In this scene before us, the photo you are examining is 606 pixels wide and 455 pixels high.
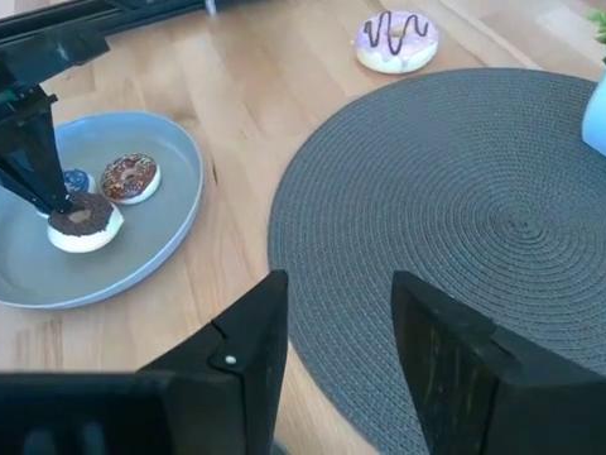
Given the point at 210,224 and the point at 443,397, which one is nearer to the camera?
the point at 443,397

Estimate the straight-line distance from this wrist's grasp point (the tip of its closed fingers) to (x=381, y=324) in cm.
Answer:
16.2

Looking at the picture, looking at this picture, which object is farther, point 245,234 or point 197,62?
point 197,62

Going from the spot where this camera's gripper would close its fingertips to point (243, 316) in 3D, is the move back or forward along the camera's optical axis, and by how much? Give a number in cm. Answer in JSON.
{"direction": "back", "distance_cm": 3.2}

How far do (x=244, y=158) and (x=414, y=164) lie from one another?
146 mm

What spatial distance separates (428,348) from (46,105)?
28.8cm

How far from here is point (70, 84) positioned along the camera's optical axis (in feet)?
1.488

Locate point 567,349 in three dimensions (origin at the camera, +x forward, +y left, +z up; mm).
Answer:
(240, -158, -73)

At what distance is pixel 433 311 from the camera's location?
8.0 centimetres

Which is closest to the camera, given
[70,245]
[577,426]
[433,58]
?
[577,426]

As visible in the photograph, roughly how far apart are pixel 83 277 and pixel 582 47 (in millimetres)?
504

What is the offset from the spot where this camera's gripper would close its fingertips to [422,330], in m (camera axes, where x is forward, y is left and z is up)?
(-0.025, -0.013, -0.002)

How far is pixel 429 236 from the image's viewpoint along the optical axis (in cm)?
29.5

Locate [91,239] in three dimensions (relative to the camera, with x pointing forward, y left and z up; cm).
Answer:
(29.9, 15.4, -0.9)

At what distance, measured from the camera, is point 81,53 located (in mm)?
241

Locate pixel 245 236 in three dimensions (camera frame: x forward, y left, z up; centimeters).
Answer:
(31.2, 4.3, -0.7)

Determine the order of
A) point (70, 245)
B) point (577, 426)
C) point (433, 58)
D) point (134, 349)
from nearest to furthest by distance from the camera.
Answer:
point (577, 426)
point (134, 349)
point (70, 245)
point (433, 58)

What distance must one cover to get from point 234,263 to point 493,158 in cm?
22.4

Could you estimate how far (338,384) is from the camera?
9.52 inches

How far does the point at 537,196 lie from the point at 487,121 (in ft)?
0.286

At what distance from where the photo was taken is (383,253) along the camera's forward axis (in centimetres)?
29.1

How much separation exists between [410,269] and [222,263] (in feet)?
0.441

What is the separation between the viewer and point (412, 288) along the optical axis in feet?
0.304

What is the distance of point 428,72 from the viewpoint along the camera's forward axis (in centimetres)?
40.7

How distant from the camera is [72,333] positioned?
281mm

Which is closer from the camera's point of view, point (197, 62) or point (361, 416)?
point (361, 416)

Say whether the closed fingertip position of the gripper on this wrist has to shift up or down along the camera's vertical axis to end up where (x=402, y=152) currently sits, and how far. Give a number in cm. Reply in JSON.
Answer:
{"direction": "up", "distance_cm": 8.3}
